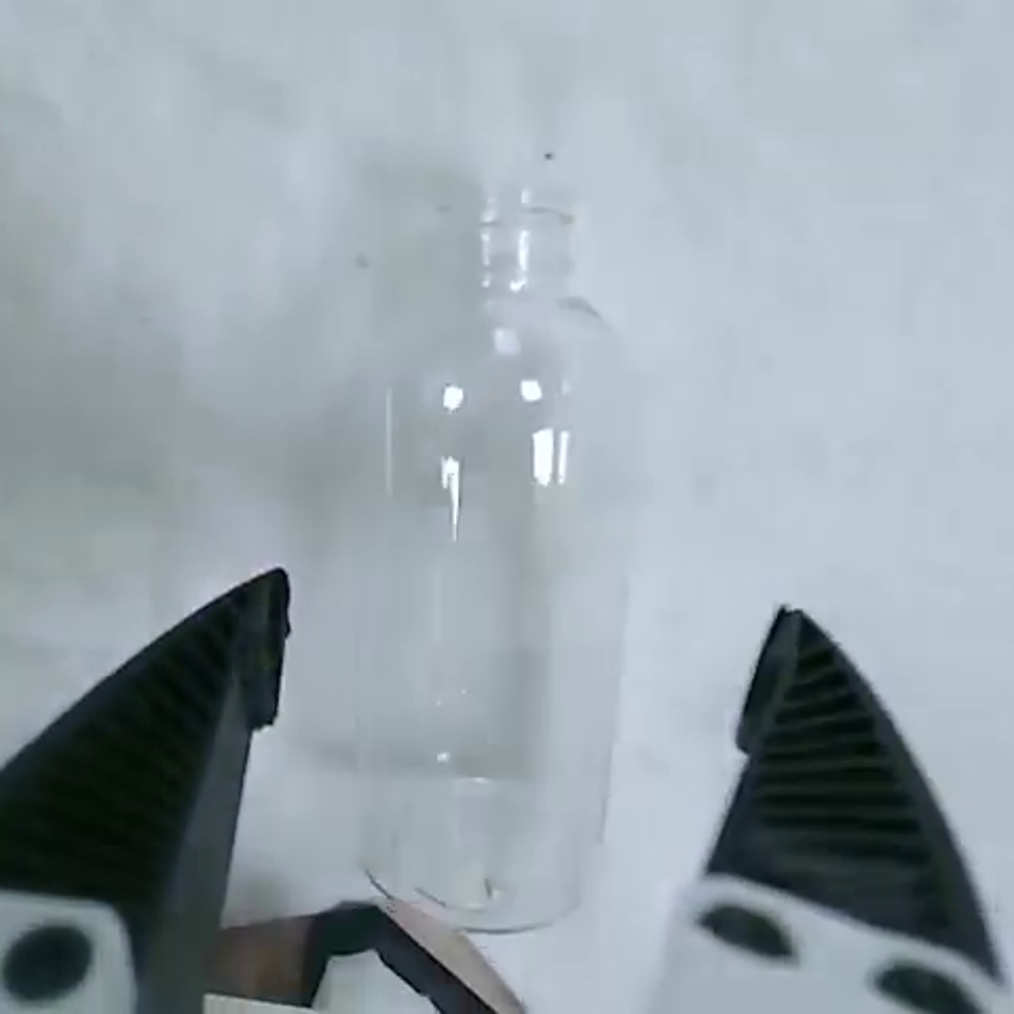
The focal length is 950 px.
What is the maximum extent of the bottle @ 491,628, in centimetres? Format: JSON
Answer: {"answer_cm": 14.0}
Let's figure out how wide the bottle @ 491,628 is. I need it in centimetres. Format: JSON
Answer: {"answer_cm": 4.7}
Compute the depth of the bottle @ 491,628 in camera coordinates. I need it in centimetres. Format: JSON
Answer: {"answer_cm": 17.6}
